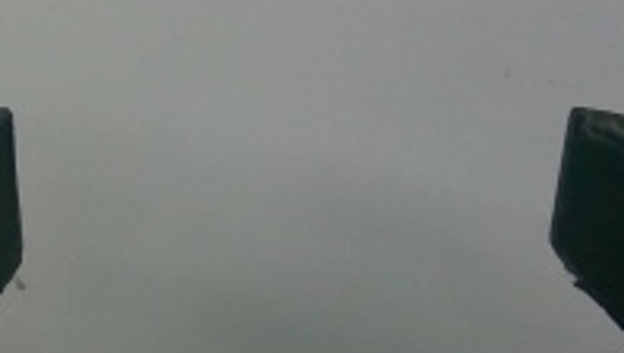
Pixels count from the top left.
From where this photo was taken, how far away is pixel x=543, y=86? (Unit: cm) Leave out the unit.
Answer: 20.1
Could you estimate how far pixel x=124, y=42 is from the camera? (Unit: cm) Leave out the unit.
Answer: 18.9
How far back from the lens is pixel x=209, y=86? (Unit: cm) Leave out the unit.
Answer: 18.5
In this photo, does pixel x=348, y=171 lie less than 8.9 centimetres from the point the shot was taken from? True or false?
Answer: false
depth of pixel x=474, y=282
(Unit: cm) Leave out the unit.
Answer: 16.6
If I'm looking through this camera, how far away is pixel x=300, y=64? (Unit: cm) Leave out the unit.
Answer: 19.3
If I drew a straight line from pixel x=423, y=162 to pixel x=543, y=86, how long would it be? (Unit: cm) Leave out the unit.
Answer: 4.7
